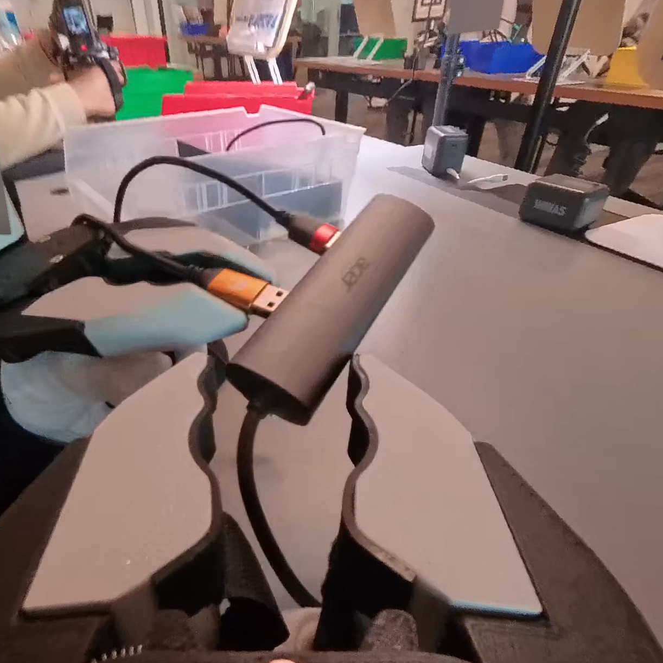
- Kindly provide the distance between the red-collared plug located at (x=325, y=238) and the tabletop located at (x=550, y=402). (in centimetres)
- It comes to 22.0 cm.
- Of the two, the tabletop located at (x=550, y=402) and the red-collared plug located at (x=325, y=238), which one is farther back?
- The more distant is the tabletop.
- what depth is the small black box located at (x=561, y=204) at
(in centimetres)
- 57.4 cm from the camera.
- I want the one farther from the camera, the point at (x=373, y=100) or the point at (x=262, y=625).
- It would be the point at (x=373, y=100).
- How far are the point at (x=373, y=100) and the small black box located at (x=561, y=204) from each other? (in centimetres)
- It comes to 518.5 cm.
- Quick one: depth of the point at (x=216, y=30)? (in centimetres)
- 424.7 cm, roughly.
